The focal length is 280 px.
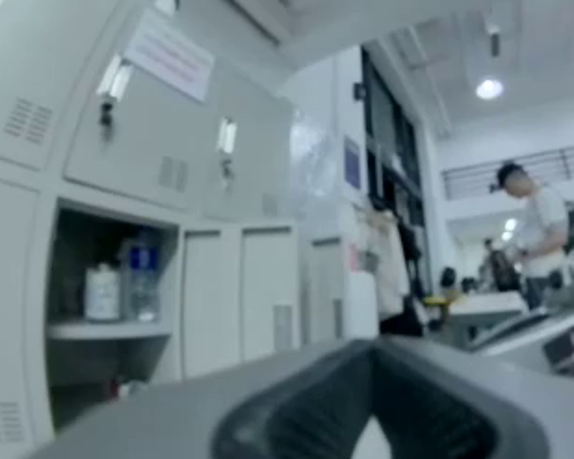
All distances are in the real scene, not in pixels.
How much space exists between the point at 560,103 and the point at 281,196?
302.53 inches

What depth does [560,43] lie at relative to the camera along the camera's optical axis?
286.1 centimetres

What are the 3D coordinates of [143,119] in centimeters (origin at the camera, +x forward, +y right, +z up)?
(53.2, -29.2, 20.7)

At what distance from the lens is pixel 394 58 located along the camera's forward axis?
3.926m

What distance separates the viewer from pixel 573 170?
4032 mm

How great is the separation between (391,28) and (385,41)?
3.144 meters

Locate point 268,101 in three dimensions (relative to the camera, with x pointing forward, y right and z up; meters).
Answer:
(0.823, -0.070, 0.389)

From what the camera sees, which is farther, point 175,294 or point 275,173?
point 275,173

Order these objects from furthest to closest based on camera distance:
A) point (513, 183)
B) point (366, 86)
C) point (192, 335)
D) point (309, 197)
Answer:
1. point (366, 86)
2. point (513, 183)
3. point (309, 197)
4. point (192, 335)

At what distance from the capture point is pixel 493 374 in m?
0.058

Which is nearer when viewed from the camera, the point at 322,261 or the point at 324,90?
the point at 322,261

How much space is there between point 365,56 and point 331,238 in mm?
4309

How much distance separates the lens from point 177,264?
1.904 feet

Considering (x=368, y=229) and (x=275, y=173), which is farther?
(x=368, y=229)

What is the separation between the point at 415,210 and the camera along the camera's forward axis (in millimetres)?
4891

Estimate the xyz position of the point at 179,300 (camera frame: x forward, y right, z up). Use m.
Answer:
(0.564, -0.215, -0.139)

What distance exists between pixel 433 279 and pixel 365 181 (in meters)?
3.694

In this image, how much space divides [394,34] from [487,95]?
2.840 metres

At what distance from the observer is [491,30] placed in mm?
2929

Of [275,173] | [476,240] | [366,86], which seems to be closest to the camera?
[275,173]

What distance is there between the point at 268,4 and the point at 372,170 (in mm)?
2485

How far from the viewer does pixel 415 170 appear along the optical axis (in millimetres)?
5391

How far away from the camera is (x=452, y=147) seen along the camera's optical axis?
5831 mm
